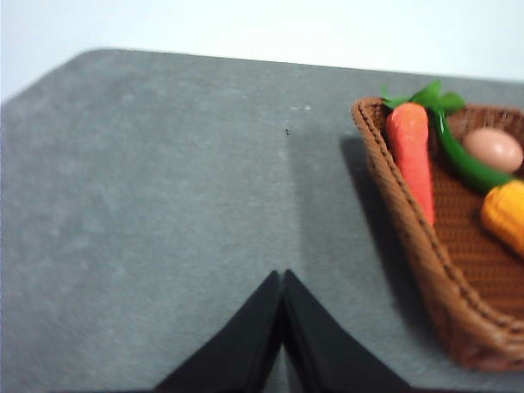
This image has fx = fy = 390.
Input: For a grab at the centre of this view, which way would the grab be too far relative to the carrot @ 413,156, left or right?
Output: Left.
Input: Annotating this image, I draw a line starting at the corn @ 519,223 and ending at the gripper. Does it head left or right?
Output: Left.
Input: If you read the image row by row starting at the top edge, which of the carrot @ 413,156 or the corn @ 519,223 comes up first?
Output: The carrot.
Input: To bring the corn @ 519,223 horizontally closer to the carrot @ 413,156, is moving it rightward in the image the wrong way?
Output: Yes.
